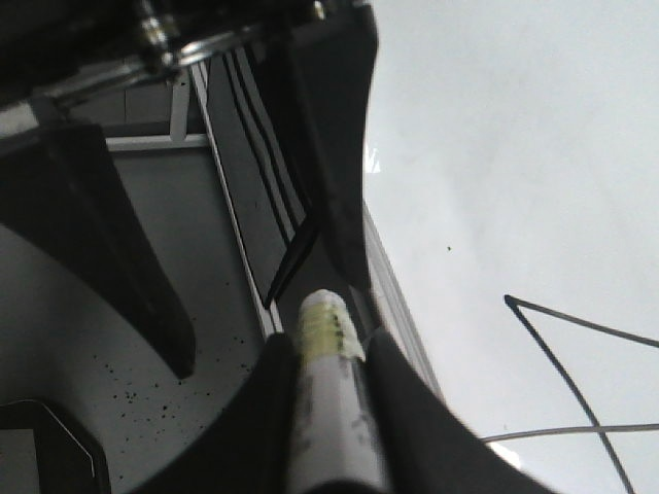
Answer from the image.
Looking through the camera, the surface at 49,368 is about 41.4 in away.
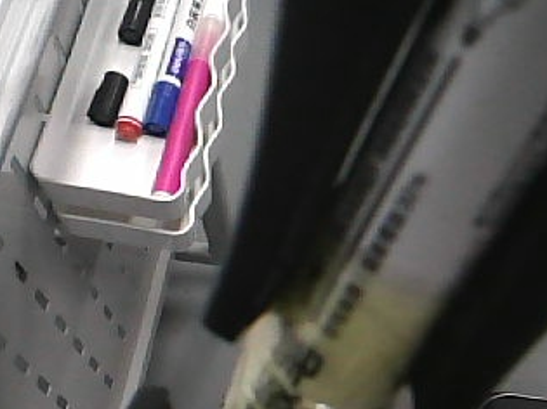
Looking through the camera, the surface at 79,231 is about 20.1 in away.
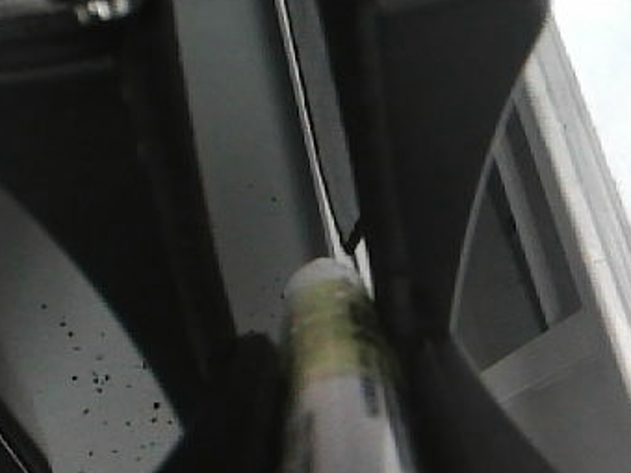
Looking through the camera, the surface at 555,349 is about 17.0 in away.
